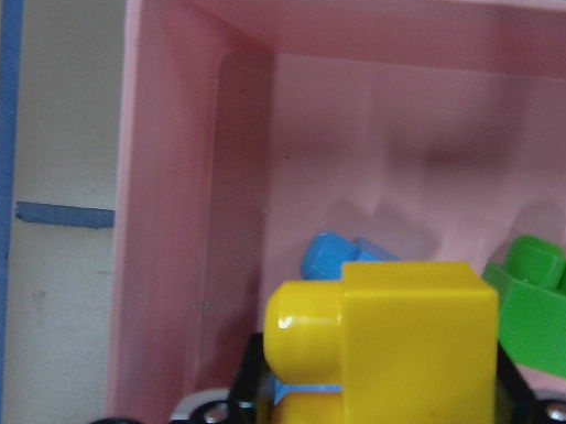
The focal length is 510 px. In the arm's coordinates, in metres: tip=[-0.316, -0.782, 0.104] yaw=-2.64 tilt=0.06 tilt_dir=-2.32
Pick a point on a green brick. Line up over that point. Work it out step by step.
Green brick: at (556, 312)
Spot straight below the gripper: (378, 353)
Gap right in the image ≈ 0.091 m
Gap up in the image ≈ -0.015 m (measured parallel to the ground, though from here the point appears above the landing spot)
Image right, in the arm's axes = (cos(yaw), sin(yaw)) = (cos(-2.64), sin(-2.64)) = (-0.877, -0.481)
Image up, in the arm's axes = (-sin(yaw), cos(yaw)) = (0.481, -0.877)
Move = gap right · image right + gap up · image up = 0.091 · (-0.877, -0.481) + (-0.015) · (0.481, -0.877) = (-0.087, -0.031) m
New position = tip + move = (-0.316, -0.782) + (-0.087, -0.031) = (-0.403, -0.813) m
Length of the move = √((-0.087)² + (-0.031)²) = 0.092 m
Already lined up (within 0.02 m)? 0.092 ≥ 0.02, so no
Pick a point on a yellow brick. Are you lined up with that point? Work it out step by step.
Yellow brick: at (391, 345)
Spot straight below the gripper: (378, 353)
Gap right in the image ≈ 0.000 m
Gap up in the image ≈ 0.015 m
Image right, in the arm's axes = (cos(yaw), sin(yaw)) = (cos(-2.64), sin(-2.64)) = (-0.877, -0.481)
Image up, in the arm's axes = (-sin(yaw), cos(yaw)) = (0.481, -0.877)
Move = gap right · image right + gap up · image up = 0.000 · (-0.877, -0.481) + 0.015 · (0.481, -0.877) = (0.007, -0.013) m
New position = tip + move = (-0.316, -0.782) + (0.007, -0.013) = (-0.309, -0.795) m
Length of the move = √(0.007² + (-0.013)²) = 0.015 m
Lined up (within 0.02 m)? 0.015 < 0.02, so yes
